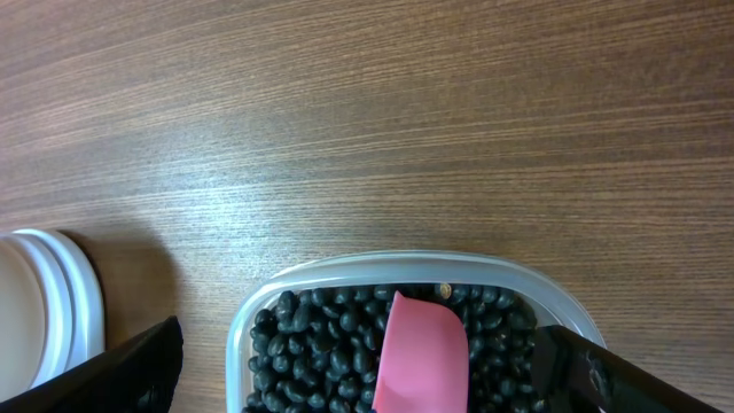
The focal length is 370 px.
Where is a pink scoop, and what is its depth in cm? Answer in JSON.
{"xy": [424, 359], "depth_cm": 14.3}
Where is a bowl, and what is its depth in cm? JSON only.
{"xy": [383, 267], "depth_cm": 15.7}
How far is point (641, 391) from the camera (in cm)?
6.2
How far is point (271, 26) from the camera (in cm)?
27.1
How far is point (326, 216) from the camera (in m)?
0.246
